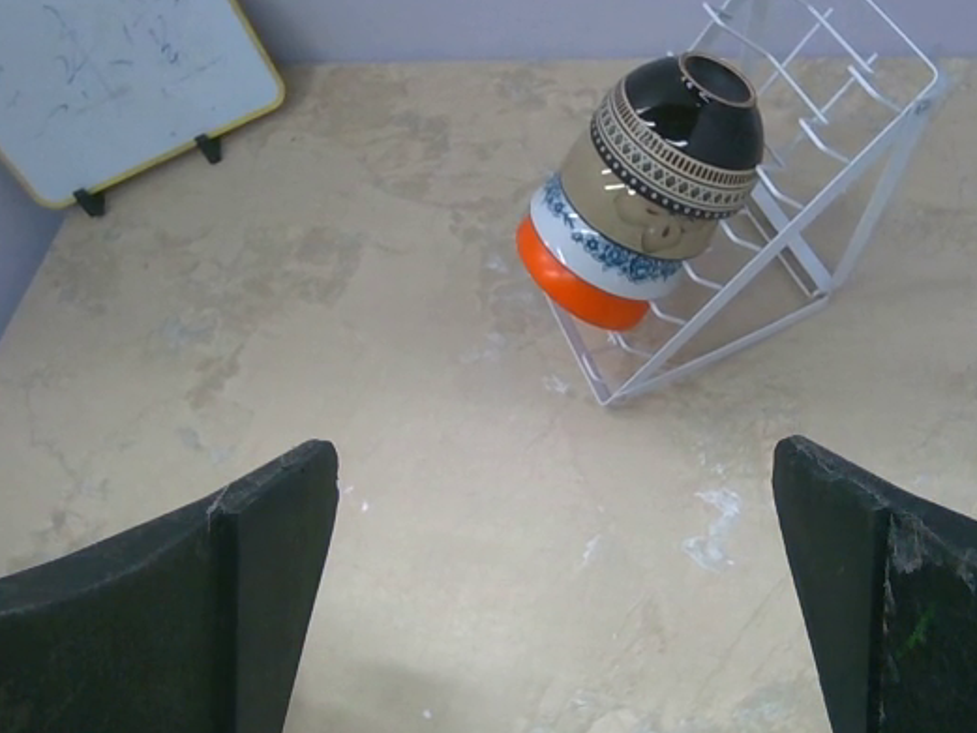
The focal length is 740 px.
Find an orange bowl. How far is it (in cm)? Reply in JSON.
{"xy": [578, 282], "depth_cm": 48.0}
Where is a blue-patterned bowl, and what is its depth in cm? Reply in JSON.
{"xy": [606, 259], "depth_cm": 46.5}
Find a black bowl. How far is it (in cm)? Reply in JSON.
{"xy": [696, 92], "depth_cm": 41.8}
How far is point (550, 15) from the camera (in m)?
0.699
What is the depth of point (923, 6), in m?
0.604
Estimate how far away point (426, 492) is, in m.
0.584
